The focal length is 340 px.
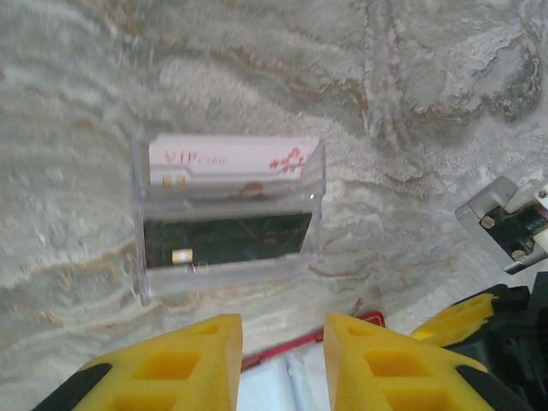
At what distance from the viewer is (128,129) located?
21.5 centimetres

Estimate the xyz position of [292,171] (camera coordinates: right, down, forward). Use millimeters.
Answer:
(8, -20, 199)

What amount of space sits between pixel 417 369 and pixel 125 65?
236 mm

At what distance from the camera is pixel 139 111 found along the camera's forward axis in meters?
0.219

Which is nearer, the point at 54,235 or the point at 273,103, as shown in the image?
the point at 54,235

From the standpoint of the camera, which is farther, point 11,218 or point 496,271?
point 496,271

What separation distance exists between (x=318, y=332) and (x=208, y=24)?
0.780ft

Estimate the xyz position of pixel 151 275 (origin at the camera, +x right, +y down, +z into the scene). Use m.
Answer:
(-0.074, 0.041, 0.197)

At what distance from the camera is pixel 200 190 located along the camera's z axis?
191 mm

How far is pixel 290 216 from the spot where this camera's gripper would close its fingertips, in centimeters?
10.8

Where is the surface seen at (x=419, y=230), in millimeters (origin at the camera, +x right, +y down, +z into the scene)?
(122, 21, 287)

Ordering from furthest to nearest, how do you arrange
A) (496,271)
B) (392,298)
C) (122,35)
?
(496,271), (392,298), (122,35)

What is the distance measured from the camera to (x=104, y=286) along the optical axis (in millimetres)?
199

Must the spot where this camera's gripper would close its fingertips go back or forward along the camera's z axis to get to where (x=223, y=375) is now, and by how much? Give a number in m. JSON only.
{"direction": "back", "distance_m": 0.024}

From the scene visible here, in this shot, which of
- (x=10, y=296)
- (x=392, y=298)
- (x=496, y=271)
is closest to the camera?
(x=10, y=296)

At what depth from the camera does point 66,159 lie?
201mm

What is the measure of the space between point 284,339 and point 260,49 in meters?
0.215

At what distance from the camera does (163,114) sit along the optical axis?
224 millimetres

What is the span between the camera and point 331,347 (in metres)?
0.081

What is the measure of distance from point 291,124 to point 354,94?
6.6 centimetres

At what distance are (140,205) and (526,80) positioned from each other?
416mm

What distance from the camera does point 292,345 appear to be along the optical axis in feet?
0.766

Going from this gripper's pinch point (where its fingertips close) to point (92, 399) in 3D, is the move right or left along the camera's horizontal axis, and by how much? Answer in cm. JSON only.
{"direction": "left", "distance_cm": 3.1}

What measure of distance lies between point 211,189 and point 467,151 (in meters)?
0.258

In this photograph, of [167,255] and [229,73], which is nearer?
[167,255]

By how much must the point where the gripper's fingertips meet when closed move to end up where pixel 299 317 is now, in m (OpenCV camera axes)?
(0.014, 0.044, 0.147)

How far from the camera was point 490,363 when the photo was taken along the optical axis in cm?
15.5
